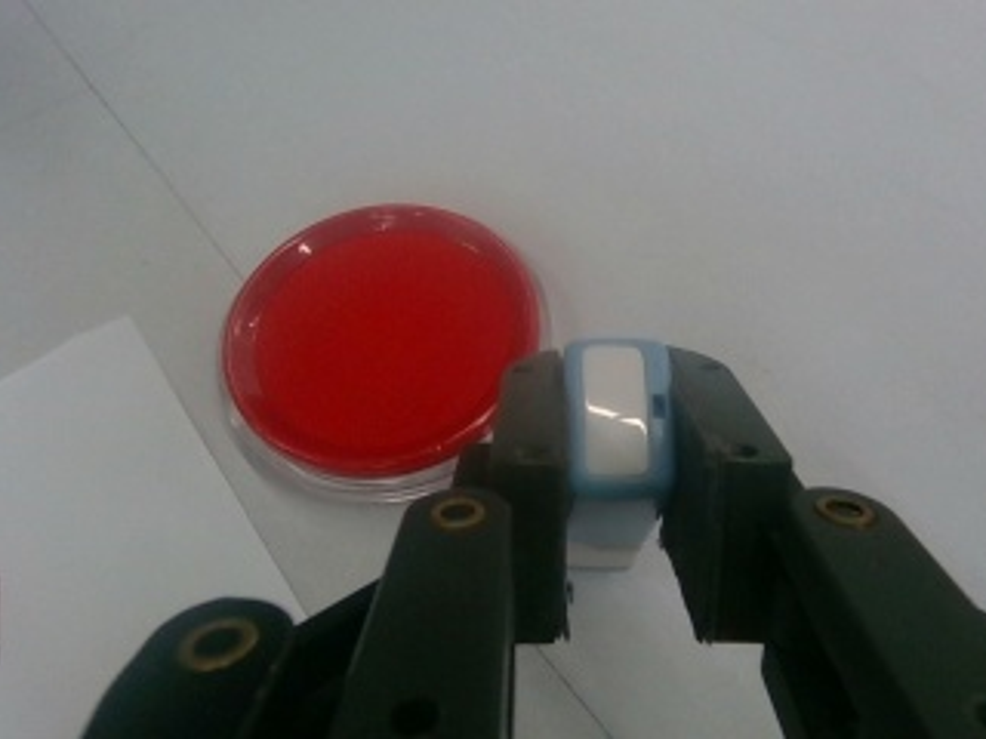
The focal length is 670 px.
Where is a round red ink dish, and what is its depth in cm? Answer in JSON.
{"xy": [386, 315], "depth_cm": 16.5}
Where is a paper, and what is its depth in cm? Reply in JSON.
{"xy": [78, 531], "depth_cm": 15.2}
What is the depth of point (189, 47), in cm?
23.6
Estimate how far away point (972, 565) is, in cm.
14.8
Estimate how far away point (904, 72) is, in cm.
22.9
